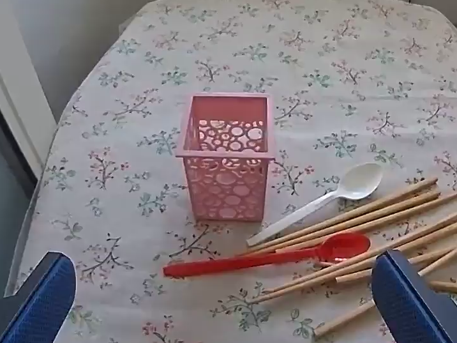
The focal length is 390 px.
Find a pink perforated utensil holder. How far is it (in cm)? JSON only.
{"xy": [228, 154], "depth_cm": 30.5}
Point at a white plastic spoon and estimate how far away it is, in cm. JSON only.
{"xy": [359, 182], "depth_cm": 39.1}
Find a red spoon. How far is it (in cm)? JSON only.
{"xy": [337, 246], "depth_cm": 34.6}
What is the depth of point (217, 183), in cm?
33.5
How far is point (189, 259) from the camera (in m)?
0.351
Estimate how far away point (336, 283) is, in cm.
32.7
